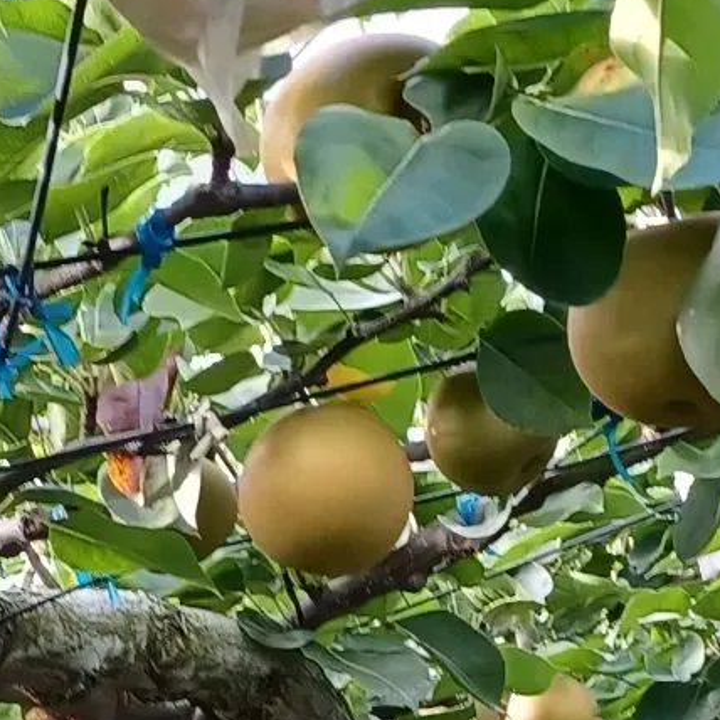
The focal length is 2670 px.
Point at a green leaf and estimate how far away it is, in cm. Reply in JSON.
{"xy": [675, 9], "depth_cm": 112.7}
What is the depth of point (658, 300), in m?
1.226
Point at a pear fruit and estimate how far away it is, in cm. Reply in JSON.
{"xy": [646, 332], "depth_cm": 122.8}
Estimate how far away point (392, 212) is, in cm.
116.8
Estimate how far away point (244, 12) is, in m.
1.178
